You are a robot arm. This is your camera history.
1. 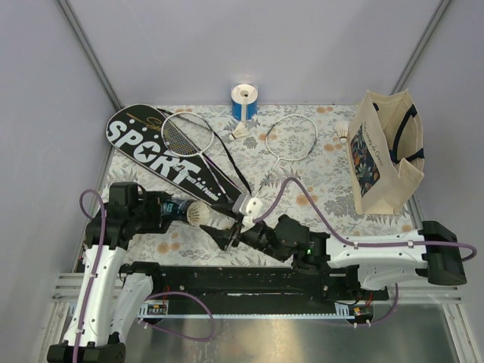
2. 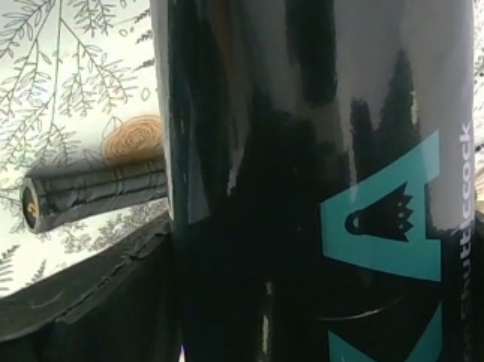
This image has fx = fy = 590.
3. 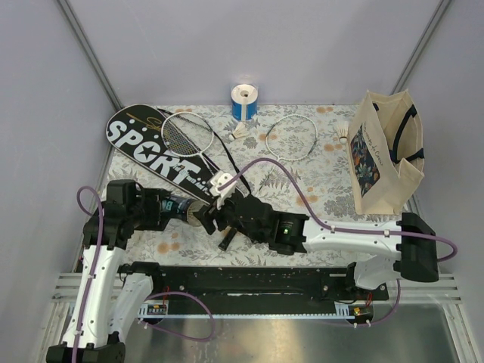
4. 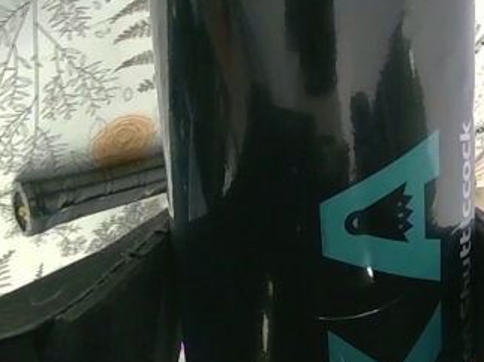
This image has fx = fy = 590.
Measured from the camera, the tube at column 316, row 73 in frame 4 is 9.2 cm away.
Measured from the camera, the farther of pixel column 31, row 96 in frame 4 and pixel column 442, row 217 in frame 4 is pixel column 31, row 96 in frame 4.
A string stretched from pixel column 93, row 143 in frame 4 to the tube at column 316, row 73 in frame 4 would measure 27.1 cm.
